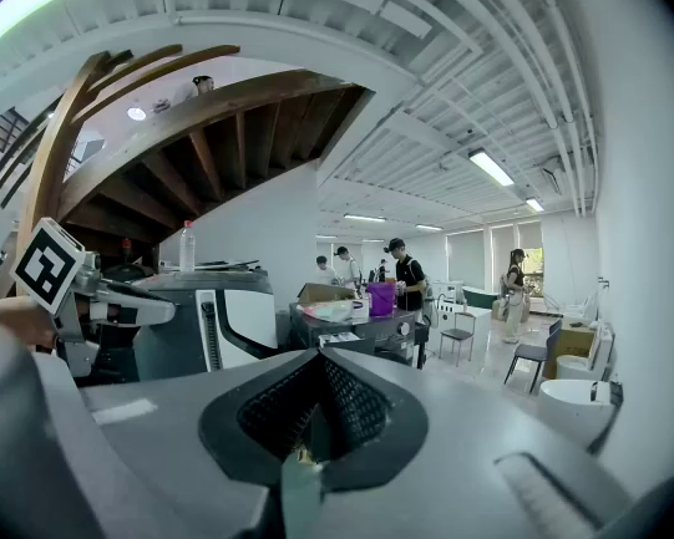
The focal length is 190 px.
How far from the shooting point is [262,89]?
0.704 metres

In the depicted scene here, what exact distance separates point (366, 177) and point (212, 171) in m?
2.423

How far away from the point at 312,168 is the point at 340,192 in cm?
140.2

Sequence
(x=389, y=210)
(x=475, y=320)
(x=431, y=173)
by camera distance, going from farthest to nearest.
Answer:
(x=389, y=210) → (x=431, y=173) → (x=475, y=320)

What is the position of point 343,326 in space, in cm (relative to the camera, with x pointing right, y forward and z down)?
(2.9, 81.7, 25.3)

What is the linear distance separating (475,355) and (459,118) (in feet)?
10.136

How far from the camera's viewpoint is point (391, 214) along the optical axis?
16.237 ft

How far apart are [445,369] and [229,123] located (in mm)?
3316

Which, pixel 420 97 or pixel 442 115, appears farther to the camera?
pixel 442 115

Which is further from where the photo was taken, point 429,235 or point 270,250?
point 429,235

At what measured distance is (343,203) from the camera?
13.693 feet

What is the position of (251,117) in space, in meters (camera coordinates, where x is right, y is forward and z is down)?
(-0.552, 0.940, -0.994)

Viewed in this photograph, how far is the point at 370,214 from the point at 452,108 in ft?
11.896

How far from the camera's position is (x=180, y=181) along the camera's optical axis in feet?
3.323

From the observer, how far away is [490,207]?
3806mm

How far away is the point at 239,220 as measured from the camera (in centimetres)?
179.9

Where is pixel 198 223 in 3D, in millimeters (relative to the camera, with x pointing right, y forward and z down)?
(-1397, 1591, -455)

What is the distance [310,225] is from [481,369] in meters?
2.917

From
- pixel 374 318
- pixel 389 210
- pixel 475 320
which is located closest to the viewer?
pixel 374 318

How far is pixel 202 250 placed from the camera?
1.640m

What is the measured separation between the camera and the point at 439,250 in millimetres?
5299

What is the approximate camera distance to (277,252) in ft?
6.707
